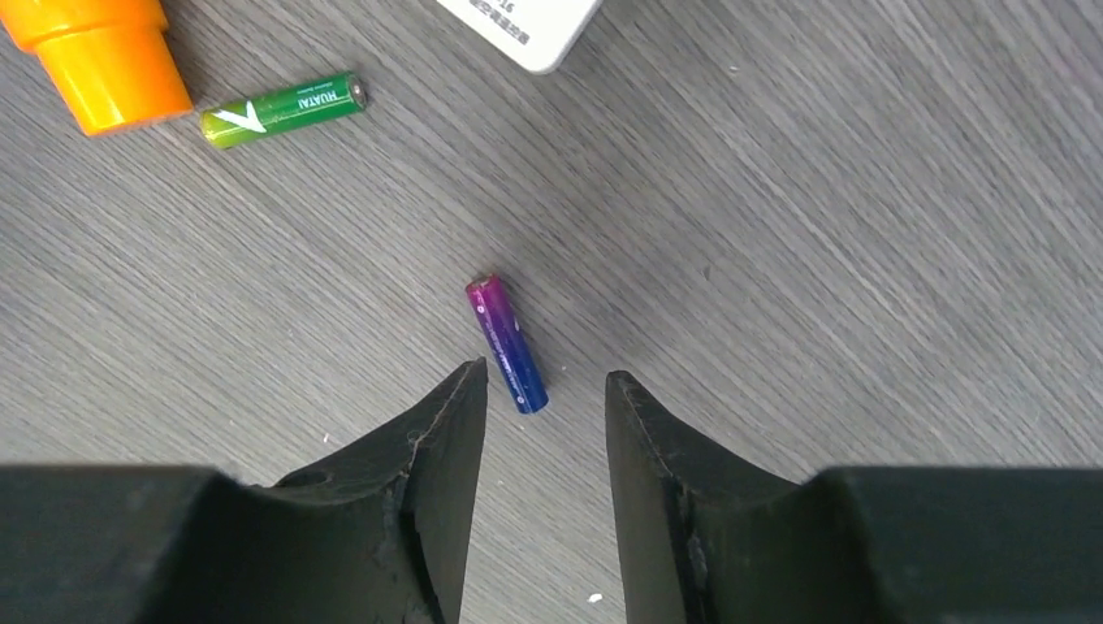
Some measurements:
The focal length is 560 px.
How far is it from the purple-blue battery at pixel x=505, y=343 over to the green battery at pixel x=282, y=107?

Just about 8.6 cm.

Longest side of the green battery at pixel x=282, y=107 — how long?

It comes to about 4.5 cm.

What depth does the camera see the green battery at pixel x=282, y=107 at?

The camera is 14.3 cm from the green battery at pixel x=282, y=107.

